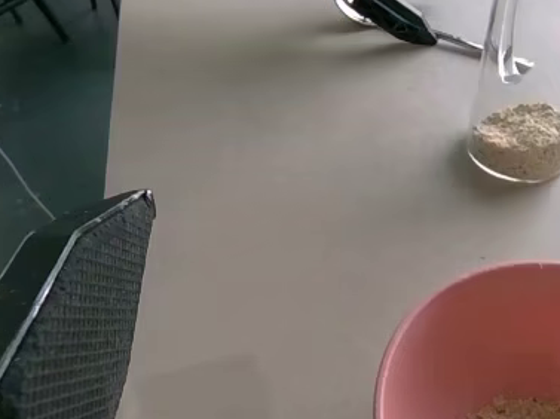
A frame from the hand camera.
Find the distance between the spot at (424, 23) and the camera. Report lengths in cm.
43.4cm.
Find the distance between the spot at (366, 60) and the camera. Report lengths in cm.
42.5cm.
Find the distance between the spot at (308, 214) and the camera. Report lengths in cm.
32.4cm.
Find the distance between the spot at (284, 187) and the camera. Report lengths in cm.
33.9cm.
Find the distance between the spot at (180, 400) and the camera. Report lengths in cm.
25.2cm.
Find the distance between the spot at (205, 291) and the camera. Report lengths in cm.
28.9cm.
